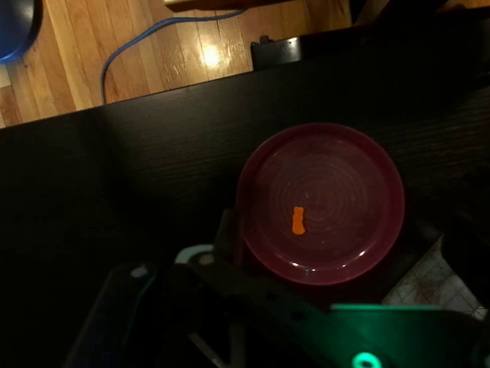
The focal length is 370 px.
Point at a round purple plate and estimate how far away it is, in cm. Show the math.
Location: (370, 168)
Edge pixels: (308, 124), (333, 285)
Size in the image = √((333 - 308)² + (285 - 124)²) = 163 px
True size ≈ 18.2 cm
Depth = focal length · true size / size in the image = 370 · 18.2 / 163 = 41.3 cm
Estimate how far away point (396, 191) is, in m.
0.405
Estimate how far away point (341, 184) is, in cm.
42.3
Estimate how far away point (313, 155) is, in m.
0.420
